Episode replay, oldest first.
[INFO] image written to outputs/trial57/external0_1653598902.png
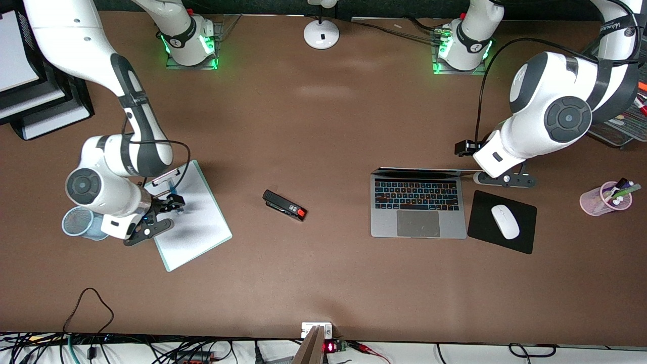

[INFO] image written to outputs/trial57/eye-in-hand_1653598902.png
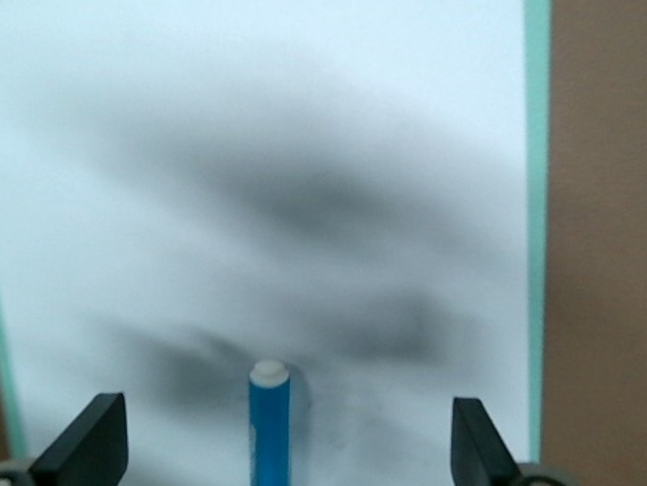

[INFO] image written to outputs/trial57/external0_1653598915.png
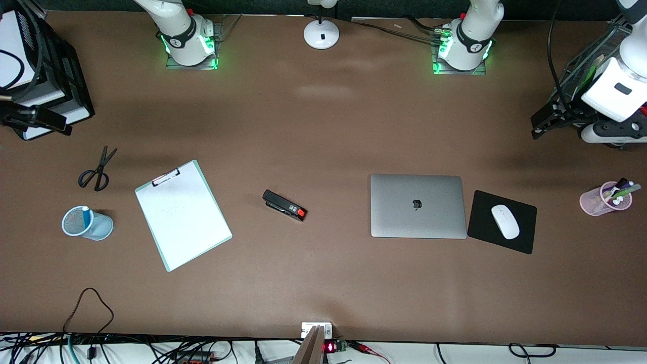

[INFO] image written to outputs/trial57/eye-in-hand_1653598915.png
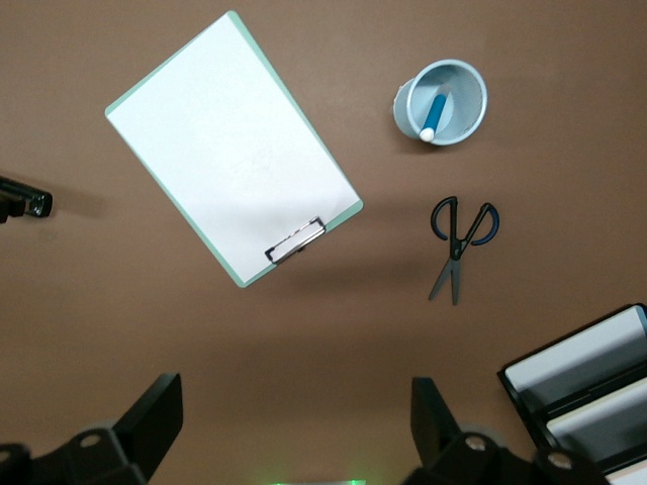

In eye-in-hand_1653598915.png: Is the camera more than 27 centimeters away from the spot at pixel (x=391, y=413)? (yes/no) yes
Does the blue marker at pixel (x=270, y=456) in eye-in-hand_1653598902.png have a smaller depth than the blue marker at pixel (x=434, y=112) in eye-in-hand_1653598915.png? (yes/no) yes
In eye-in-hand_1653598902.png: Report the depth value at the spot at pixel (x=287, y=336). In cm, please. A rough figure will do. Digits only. 22
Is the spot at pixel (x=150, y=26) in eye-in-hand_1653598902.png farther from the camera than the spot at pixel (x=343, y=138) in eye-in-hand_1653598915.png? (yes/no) no
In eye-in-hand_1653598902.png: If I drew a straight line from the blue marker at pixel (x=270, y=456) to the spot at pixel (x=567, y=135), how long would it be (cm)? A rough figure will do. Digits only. 17
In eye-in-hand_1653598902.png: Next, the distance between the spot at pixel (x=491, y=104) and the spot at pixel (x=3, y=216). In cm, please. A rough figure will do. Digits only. 19
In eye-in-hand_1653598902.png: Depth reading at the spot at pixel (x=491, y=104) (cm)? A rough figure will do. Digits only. 20
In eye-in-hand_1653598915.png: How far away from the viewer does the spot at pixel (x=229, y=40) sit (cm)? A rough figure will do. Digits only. 50
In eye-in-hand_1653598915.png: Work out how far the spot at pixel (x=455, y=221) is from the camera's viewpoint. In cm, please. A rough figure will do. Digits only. 56
